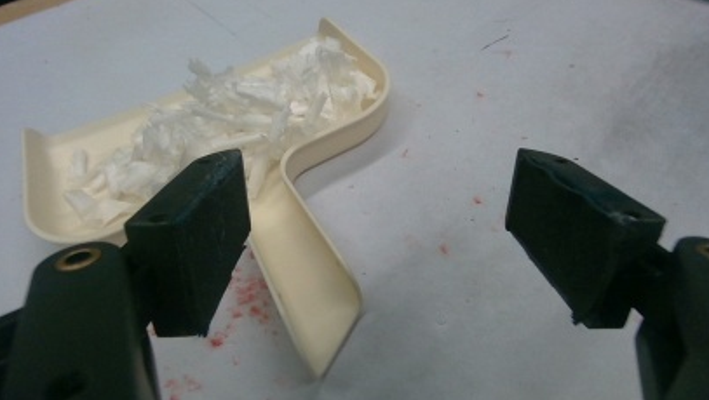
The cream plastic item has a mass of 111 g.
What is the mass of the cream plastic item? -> 111 g
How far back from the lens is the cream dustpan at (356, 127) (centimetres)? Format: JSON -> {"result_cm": 17.9}
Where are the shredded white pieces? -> They are in the cream plastic scoop.
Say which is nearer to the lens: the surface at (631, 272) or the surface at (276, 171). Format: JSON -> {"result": "surface at (631, 272)"}
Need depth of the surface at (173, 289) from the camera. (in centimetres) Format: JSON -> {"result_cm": 7.5}
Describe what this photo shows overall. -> A cream plastic scoop holding shredded white pieces rests on a pale, whitish surface. Small red specks are scattered on the surface around it. The dark jaws of a gripper come in from the left and right edges of the view.
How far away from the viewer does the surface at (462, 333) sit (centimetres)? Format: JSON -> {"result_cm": 13.5}
